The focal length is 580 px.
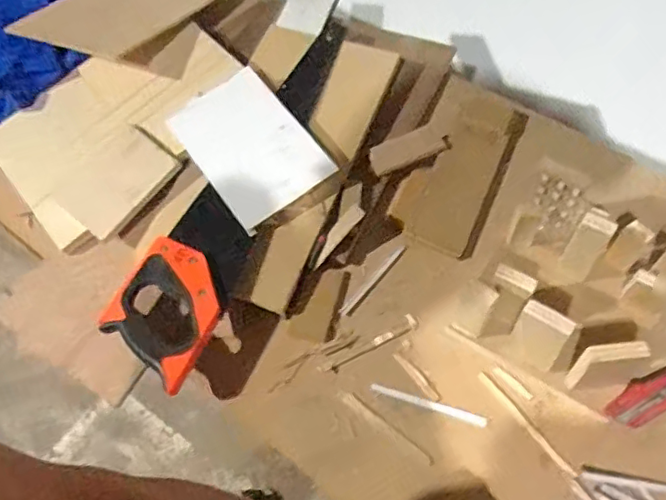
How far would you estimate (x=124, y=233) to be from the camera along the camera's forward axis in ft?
2.122

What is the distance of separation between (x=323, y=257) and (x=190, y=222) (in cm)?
14.9

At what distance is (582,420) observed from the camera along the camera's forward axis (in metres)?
0.549

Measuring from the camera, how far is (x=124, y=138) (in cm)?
66.0

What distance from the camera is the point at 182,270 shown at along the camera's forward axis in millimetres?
594

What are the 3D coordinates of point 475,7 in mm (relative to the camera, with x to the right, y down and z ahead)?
(276, -469, 1121)

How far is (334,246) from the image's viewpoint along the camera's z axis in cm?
62.7

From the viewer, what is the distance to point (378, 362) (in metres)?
0.595

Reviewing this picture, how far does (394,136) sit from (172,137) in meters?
0.259

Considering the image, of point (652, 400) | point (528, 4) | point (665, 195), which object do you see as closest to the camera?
point (652, 400)

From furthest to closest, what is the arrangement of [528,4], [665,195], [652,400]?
[528,4]
[665,195]
[652,400]

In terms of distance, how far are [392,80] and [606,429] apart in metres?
0.450

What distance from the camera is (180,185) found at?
2.136ft

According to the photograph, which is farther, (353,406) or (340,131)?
(340,131)

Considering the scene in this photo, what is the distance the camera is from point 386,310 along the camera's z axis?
2.028 ft

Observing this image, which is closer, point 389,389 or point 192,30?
point 389,389

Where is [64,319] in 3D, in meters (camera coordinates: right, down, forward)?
(-0.289, 0.075, 0.625)

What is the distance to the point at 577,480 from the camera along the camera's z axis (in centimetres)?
52.8

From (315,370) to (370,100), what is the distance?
324 millimetres

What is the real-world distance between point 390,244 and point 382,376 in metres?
0.145

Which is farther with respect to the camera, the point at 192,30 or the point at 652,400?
the point at 192,30

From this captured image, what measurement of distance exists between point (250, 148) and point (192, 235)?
0.115 m

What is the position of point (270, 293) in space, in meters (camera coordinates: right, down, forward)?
(-0.066, 0.046, 0.612)
